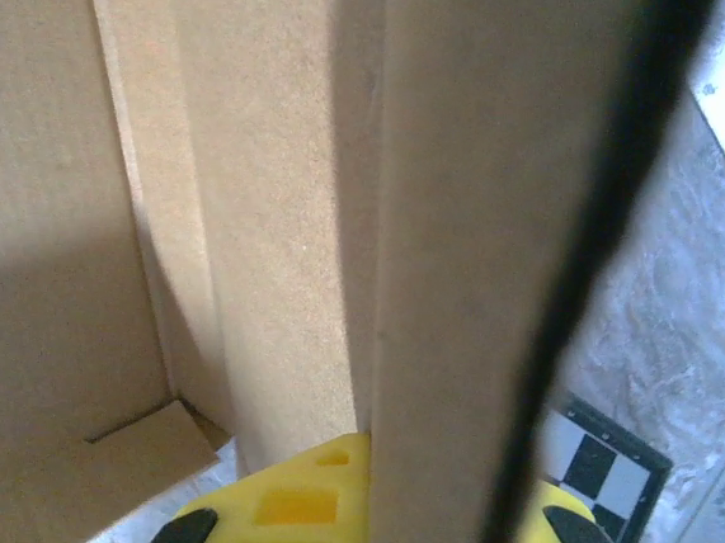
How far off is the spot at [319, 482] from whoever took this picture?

I'd estimate 7.3 cm.

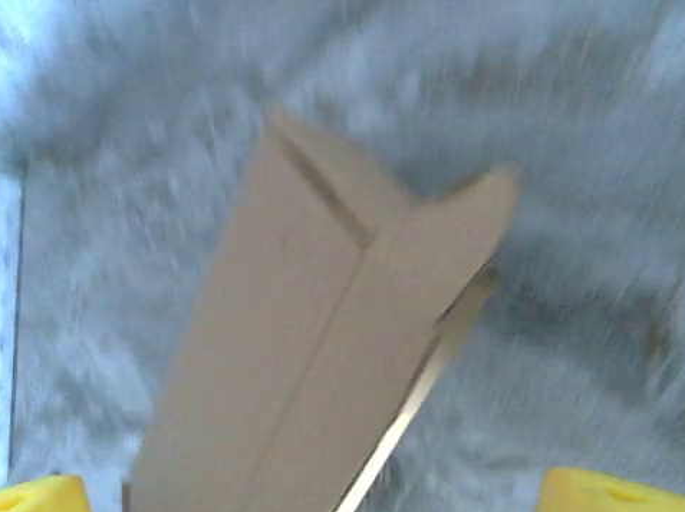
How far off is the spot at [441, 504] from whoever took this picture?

I'd estimate 28.3 cm.

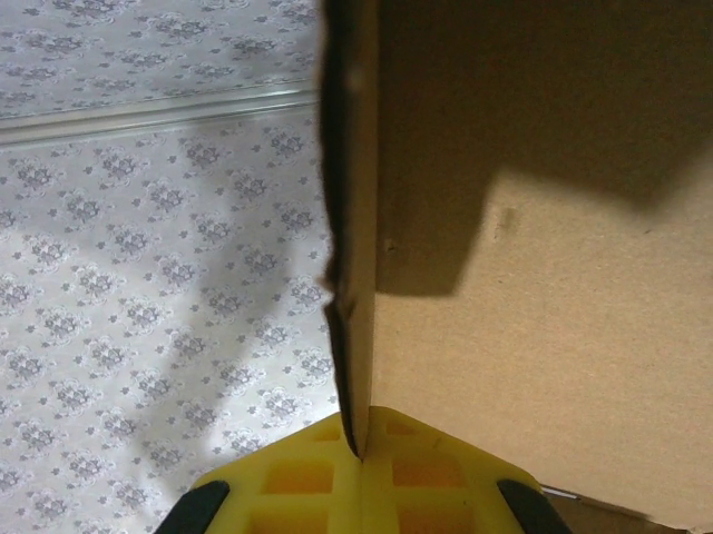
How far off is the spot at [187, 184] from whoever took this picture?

I'd estimate 66.6 cm.

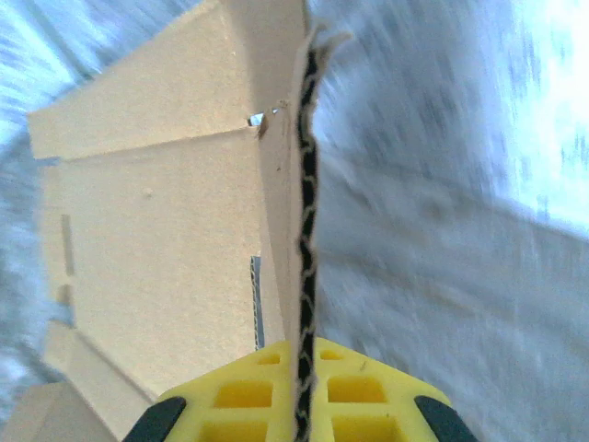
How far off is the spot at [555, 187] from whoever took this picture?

I'd estimate 31.7 cm.

